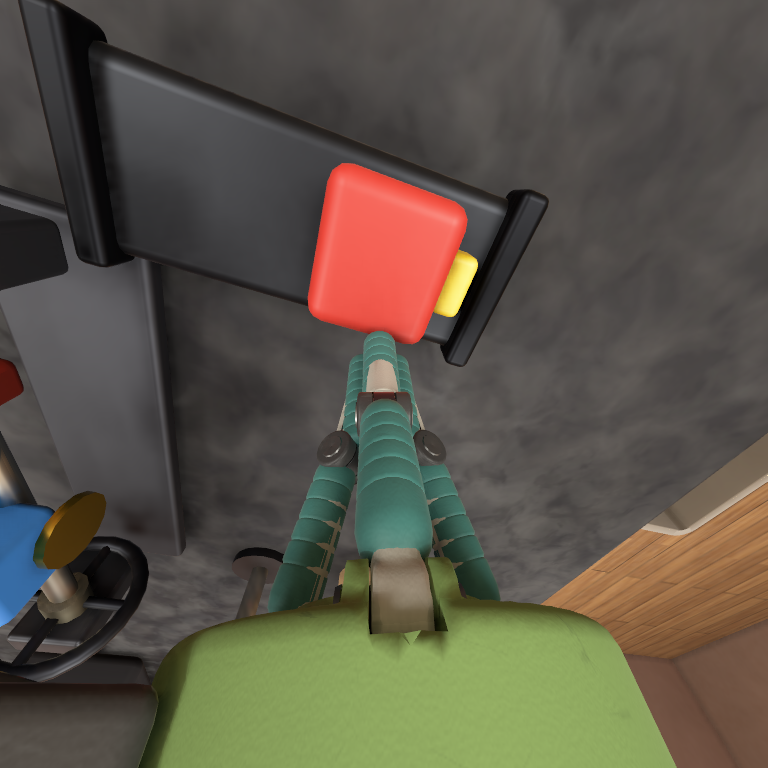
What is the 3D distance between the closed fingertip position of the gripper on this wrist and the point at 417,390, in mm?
113

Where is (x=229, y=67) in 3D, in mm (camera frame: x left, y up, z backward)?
(73, 149, -140)

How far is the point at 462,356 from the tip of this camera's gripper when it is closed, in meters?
0.061

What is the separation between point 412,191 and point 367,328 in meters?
0.054

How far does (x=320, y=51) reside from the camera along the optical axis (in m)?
0.137

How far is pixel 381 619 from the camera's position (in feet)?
0.122

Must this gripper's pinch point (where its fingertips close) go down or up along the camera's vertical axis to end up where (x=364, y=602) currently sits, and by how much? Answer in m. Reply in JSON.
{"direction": "down", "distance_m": 0.033}

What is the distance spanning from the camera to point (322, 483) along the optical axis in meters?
0.094

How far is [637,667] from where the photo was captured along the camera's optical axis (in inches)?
107.05

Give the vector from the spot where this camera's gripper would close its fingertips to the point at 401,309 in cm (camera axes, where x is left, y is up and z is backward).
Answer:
(-0.9, 2.6, 0.5)

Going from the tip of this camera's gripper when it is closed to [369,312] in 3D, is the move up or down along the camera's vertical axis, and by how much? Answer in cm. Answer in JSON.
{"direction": "up", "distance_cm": 2.4}

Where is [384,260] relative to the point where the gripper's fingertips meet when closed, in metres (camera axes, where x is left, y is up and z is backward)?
(-0.002, 0.042, 0.016)

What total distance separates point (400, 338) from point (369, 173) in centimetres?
6.2

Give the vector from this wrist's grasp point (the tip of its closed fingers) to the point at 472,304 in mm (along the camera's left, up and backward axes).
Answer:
(-48, 35, -24)

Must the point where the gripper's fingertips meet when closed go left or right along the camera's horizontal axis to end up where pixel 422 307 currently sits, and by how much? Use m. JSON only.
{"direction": "right", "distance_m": 0.018}

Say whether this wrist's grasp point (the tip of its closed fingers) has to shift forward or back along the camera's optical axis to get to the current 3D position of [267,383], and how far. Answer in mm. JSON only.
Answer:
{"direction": "forward", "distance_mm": 104}

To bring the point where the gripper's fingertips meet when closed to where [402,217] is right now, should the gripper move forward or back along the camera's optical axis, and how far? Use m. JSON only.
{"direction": "back", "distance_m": 0.024}

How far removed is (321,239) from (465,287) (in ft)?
0.210

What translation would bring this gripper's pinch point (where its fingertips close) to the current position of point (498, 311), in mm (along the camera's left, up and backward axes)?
(-81, 44, -73)

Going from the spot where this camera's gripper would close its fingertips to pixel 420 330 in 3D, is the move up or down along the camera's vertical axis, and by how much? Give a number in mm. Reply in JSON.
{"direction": "up", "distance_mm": 18}
